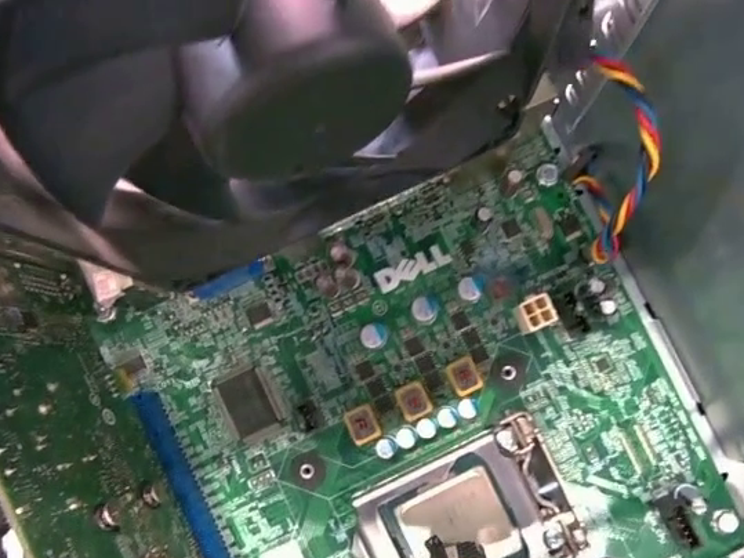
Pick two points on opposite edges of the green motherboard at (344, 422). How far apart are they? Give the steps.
True span ≈ 18.6 cm
Edge pixels: (3, 495), (657, 356)
Apparent span = √((657 - 3)² + (495 - 356)²) = 669 px
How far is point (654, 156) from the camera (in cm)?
11.8
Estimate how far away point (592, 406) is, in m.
0.186
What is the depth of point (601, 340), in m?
0.188
